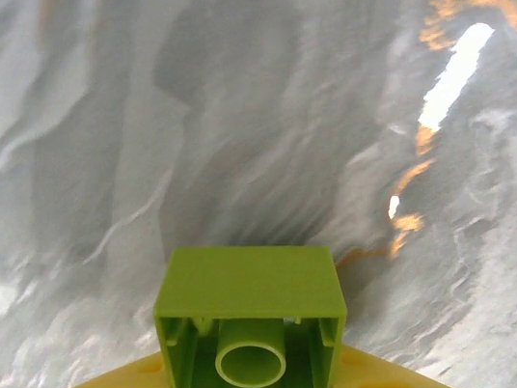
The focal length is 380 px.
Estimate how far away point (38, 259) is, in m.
0.10
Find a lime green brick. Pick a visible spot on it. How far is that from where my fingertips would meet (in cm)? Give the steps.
Where the fingertips would meet: at (250, 366), depth ≈ 9.3 cm
Lime green brick: at (258, 309), depth ≈ 6.2 cm
Forward = object depth − fingertip depth = 6.2 − 9.3 = -3.1 cm
Right of the fingertips ≈ 0.1 cm
Down from the fingertips ≈ -2.1 cm
Total distance = √(forward² + right² + down²) = √((-3.1)² + 0.1² + (-2.1)²) = 3.7 cm
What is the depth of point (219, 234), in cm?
8.8
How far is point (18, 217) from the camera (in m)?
0.09
